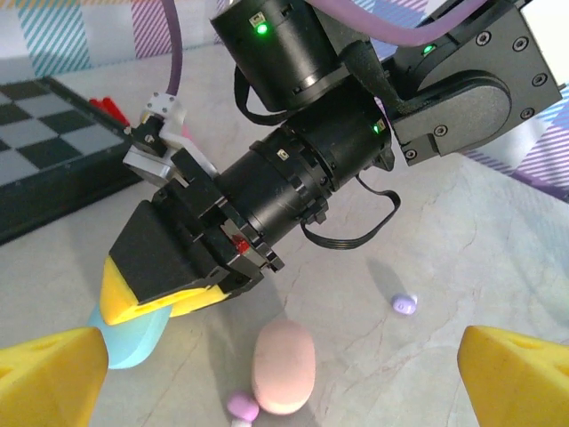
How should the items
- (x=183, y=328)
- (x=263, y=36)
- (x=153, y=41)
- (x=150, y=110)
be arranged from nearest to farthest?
(x=263, y=36) → (x=150, y=110) → (x=183, y=328) → (x=153, y=41)

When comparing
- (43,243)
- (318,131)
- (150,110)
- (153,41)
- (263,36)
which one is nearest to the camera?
(263,36)

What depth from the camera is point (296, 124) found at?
0.204 m

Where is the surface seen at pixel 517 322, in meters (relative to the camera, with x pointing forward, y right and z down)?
(0.325, 0.224, 0.101)

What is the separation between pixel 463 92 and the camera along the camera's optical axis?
6.36 inches

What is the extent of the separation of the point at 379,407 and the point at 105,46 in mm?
634

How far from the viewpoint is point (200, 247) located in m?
0.186

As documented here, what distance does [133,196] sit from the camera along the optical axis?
0.346 metres

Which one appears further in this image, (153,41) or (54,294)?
(153,41)

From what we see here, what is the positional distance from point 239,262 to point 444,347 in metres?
0.206

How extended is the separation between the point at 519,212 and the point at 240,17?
0.480m

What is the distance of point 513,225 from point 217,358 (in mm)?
414

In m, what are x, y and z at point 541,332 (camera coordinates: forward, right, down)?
(0.323, 0.245, 0.110)

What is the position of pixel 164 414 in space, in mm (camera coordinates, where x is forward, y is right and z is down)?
(211, -70, 122)

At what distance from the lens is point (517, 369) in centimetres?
7.1

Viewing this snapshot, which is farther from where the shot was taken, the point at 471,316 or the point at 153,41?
the point at 153,41

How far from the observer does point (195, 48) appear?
0.693m

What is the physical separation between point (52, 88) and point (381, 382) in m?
0.444

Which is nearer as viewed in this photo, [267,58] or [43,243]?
[267,58]

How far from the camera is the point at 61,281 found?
26.2 centimetres

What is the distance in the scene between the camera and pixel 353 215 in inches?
15.54

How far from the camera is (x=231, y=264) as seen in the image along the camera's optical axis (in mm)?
180

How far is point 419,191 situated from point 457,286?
0.155 meters
